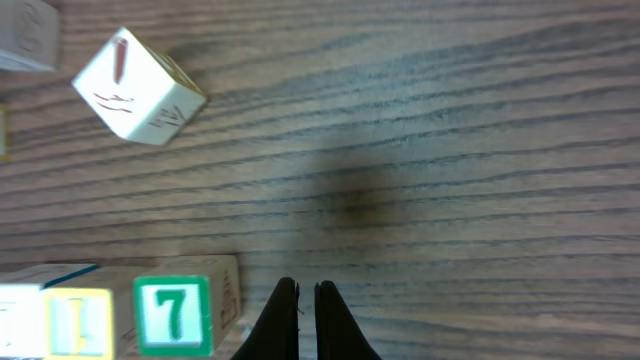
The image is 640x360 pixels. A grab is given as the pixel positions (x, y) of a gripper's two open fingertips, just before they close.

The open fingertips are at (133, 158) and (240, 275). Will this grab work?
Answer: No

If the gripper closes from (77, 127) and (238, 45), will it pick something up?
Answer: Yes

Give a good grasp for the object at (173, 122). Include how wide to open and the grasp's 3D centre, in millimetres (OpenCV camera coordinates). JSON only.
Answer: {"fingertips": [[119, 140], [200, 52]], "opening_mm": 54, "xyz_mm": [-70, -36, 142]}

